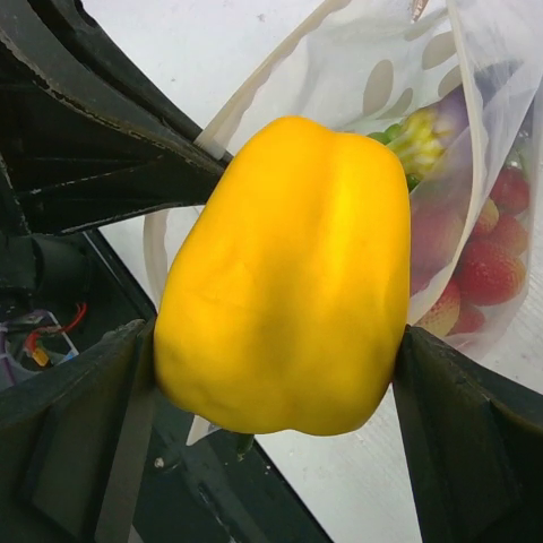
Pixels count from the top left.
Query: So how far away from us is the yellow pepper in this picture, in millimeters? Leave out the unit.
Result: 121
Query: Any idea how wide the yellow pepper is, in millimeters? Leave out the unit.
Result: 61
